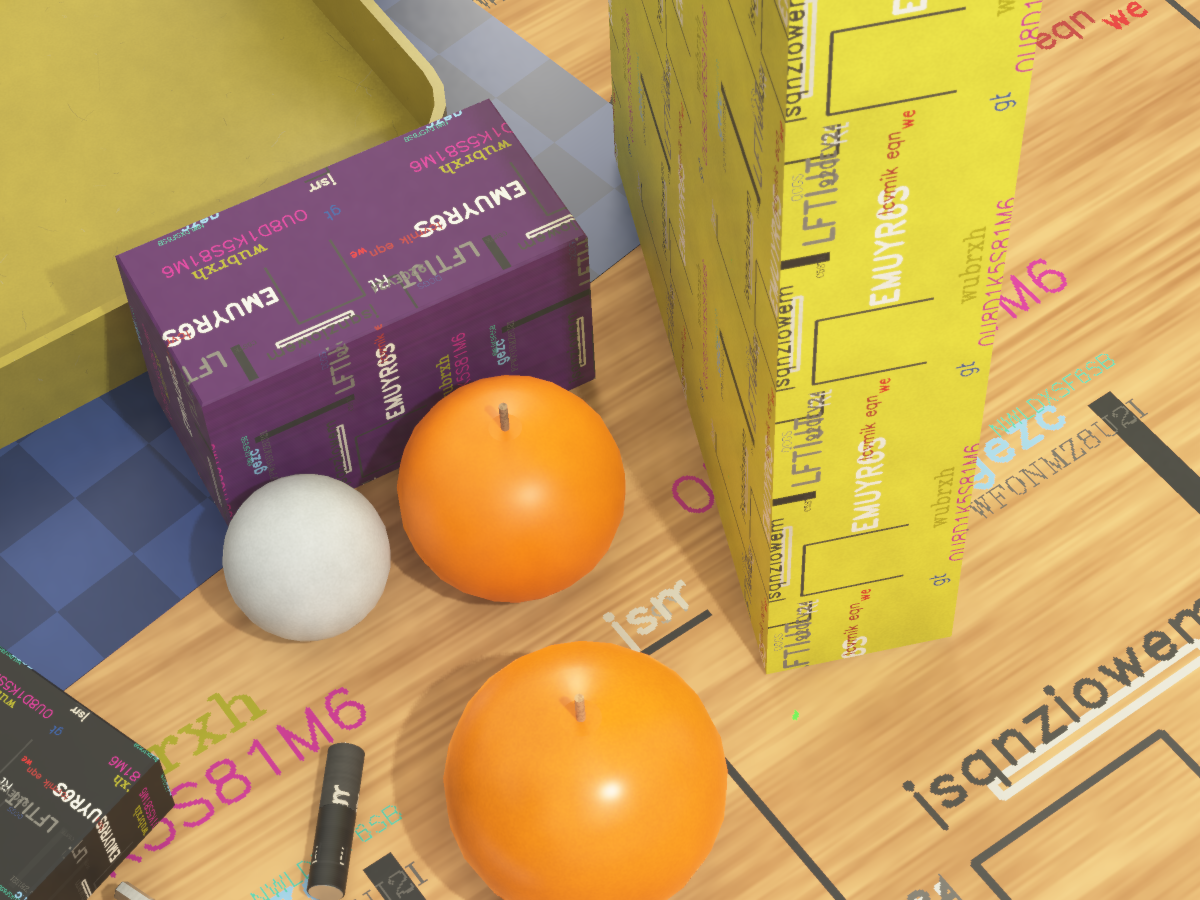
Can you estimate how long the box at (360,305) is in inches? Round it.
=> ~6 inches
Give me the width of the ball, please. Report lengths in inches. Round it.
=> ~2 inches
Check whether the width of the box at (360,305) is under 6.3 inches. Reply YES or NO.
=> YES
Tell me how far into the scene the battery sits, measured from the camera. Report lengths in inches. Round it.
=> ~29 inches
